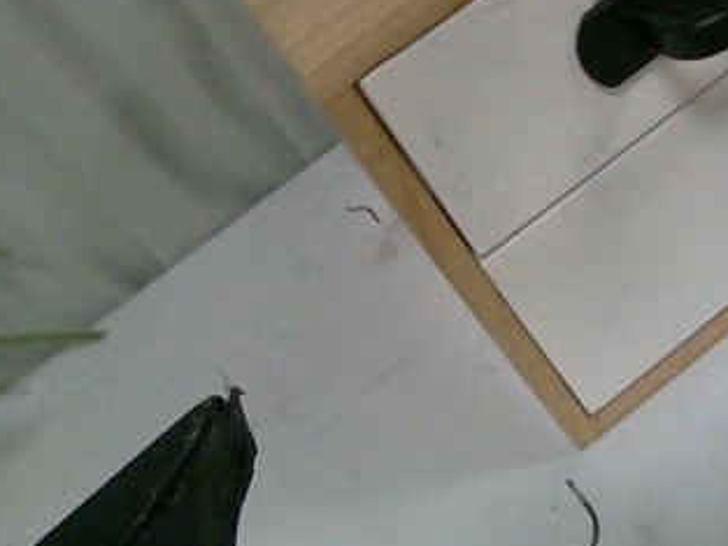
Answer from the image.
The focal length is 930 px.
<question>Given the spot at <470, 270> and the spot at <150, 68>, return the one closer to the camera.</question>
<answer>the spot at <470, 270></answer>
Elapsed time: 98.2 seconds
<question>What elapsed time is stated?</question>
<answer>The stated elapsed time is 98.2 seconds.</answer>
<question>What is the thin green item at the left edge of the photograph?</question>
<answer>It cannot be identified with certainty, but it resembles a slender plant stem or leaf.</answer>
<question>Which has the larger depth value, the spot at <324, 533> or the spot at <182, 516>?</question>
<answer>the spot at <324, 533></answer>
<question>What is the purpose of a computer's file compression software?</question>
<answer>It reduces the size of files so that they occupy less storage space and can be transferred more quickly.</answer>
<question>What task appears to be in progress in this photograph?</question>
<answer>Possibly approaching a wooden-framed object</answer>
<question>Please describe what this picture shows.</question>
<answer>The picture shows a pale surface with a few dark, curved marks or strands, a light wooden frame holding white panels, a black object at the upper right, grey fabric-like material at the upper left, and a dark gripper finger at the lower left.</answer>
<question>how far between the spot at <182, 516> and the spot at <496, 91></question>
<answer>208 mm</answer>
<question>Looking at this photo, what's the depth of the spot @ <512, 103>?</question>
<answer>279 mm</answer>
